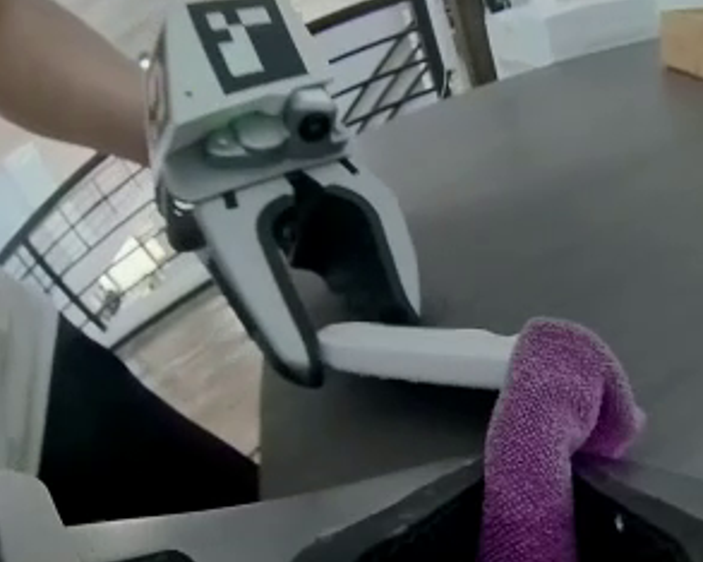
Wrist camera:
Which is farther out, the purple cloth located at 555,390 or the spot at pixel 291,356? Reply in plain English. It would be the spot at pixel 291,356.
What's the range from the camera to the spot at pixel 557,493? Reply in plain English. I'd estimate 7.1 cm.
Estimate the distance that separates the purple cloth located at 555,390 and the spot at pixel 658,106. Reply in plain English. That's roughly 39.3 cm.
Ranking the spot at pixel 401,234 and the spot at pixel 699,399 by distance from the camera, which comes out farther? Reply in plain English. The farther one is the spot at pixel 401,234.
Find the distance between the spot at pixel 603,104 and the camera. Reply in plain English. That's 32.3 cm.
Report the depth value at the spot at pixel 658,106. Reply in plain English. Close to 26.9 cm.
